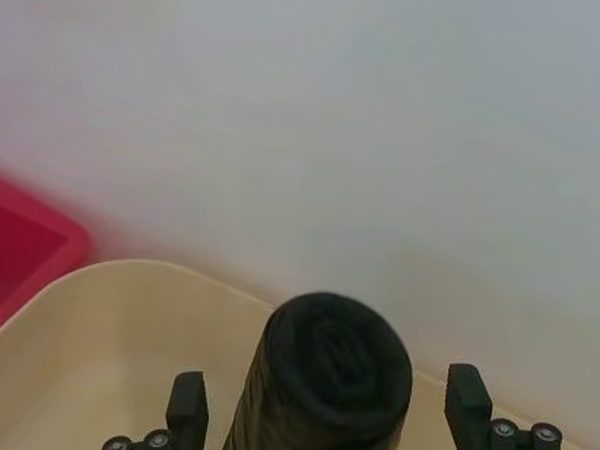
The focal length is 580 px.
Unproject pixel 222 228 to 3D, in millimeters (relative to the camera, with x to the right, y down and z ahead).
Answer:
(-37, 2, 278)

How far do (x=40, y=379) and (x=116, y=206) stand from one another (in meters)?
0.090

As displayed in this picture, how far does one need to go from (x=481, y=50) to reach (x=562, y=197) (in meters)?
0.059

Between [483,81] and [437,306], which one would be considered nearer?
[483,81]

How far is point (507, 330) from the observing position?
243 mm

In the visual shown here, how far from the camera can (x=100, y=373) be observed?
0.289 meters

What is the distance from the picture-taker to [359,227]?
0.807 ft

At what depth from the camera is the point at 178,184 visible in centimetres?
27.4

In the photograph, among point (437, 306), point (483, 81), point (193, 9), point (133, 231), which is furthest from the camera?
point (133, 231)

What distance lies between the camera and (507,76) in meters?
0.183

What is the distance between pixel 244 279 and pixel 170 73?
10.4cm

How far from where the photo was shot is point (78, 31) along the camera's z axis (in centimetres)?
24.8

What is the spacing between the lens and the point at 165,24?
0.228 metres

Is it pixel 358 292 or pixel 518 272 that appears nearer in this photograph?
pixel 518 272

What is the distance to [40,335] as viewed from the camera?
9.62 inches

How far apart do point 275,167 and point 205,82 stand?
1.75 inches

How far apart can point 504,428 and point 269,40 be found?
0.151m

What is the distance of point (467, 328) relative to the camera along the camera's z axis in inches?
9.92

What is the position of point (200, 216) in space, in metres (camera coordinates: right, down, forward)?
(-0.048, -0.004, 0.279)

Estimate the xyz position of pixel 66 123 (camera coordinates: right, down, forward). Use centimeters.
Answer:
(-11.1, -4.8, 27.6)

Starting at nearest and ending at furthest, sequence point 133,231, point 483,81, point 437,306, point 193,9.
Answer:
1. point 483,81
2. point 193,9
3. point 437,306
4. point 133,231

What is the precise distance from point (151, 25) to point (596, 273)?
19.5 cm
